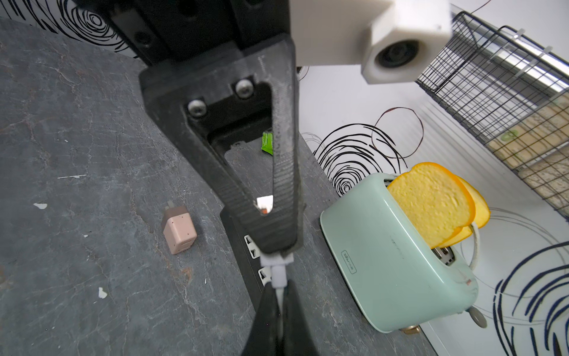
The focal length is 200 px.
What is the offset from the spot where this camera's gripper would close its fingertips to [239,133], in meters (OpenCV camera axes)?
(-0.022, -0.073, 0.011)

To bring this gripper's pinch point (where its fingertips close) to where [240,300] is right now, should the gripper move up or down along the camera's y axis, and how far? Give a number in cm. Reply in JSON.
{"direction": "down", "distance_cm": 10.6}

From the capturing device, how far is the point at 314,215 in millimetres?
464

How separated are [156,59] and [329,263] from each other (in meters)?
0.407

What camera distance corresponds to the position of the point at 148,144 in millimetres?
342

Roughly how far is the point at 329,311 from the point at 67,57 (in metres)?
0.624

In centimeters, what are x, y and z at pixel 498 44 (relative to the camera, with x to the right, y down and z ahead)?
(37.4, -21.1, 33.8)

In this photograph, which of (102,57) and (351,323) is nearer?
(351,323)

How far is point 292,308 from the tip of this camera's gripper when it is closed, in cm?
2.2

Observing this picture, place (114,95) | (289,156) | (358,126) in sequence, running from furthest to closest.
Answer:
(358,126) > (114,95) > (289,156)

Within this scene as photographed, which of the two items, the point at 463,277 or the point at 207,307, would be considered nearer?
the point at 207,307

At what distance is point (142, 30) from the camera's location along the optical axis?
71mm

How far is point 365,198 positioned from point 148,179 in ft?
1.171

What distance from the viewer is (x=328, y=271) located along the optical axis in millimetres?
384

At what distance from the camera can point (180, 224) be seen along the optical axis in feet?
0.813

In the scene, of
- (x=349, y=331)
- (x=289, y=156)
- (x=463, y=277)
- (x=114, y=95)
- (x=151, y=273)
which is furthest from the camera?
(x=114, y=95)

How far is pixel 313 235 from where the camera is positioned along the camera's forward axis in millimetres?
420

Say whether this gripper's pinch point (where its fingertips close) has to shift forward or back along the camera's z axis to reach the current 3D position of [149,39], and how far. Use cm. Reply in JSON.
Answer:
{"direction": "back", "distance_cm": 2.1}

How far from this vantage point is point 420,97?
458mm

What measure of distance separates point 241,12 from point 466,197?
1.095 ft

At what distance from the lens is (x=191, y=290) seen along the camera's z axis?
248mm

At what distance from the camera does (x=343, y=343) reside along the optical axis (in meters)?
0.312

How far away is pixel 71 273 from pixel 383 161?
1.952 ft

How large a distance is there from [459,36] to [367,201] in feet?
1.143

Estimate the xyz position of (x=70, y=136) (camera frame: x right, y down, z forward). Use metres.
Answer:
(-0.295, -0.053, 0.281)

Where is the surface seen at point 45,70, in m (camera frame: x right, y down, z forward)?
(-0.378, -0.160, 0.322)

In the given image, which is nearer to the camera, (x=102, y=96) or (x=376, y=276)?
(x=376, y=276)
